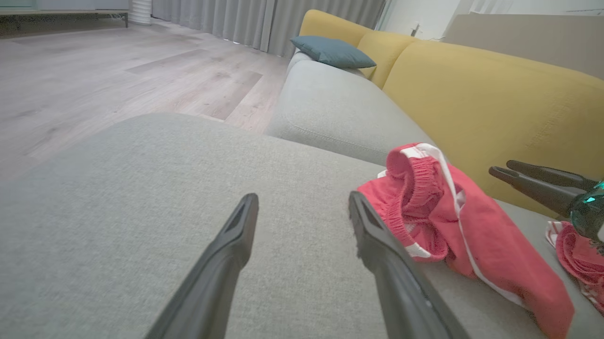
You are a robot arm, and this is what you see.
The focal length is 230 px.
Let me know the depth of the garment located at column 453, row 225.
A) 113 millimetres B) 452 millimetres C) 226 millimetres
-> C)
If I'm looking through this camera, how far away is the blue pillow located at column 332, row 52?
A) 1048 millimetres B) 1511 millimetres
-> B)
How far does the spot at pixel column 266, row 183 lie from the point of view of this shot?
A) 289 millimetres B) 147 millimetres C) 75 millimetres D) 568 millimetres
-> A)
